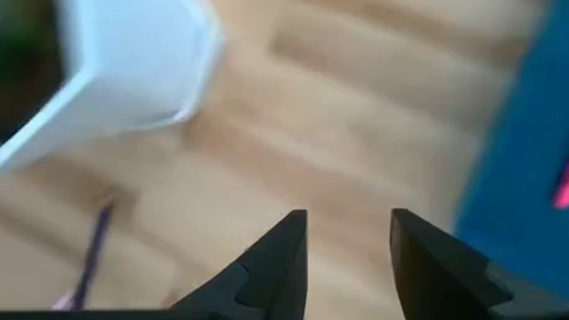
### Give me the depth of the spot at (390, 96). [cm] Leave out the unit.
26.4

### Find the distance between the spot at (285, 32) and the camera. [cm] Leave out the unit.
27.9

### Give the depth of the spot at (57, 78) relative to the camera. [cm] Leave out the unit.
19.4

